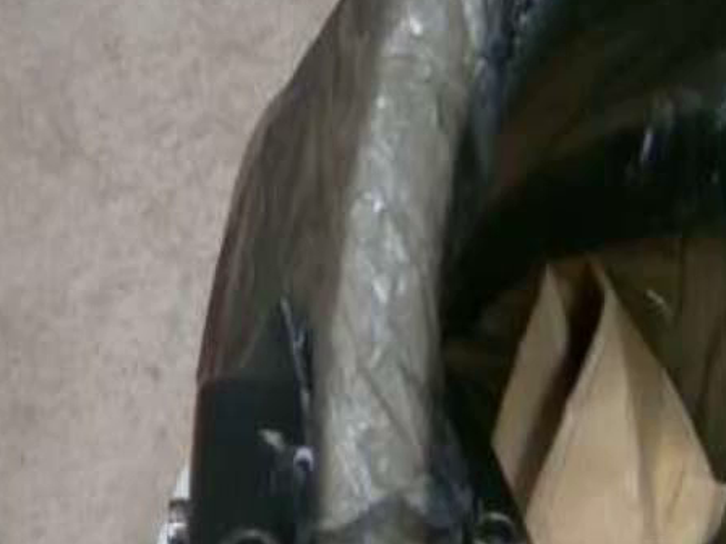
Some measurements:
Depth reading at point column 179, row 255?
approximately 61.4 centimetres

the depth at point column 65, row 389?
approximately 54.5 centimetres

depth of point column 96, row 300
approximately 58.4 centimetres

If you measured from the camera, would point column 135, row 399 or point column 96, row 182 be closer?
point column 135, row 399

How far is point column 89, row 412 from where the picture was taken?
approximately 54.0 centimetres

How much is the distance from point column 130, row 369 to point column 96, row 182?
approximately 14.2 centimetres

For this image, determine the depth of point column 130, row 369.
approximately 56.1 centimetres

